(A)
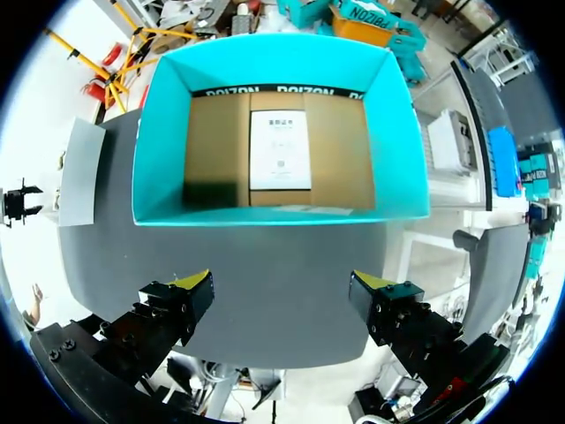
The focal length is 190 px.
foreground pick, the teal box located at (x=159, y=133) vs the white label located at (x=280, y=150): teal box
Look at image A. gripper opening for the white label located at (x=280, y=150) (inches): 4.4
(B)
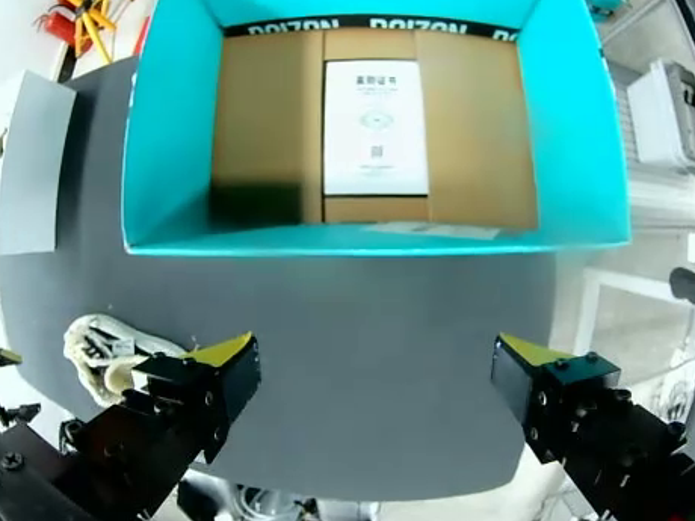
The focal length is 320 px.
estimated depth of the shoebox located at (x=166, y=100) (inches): 9.3
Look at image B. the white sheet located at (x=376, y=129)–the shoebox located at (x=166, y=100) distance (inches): 8.9
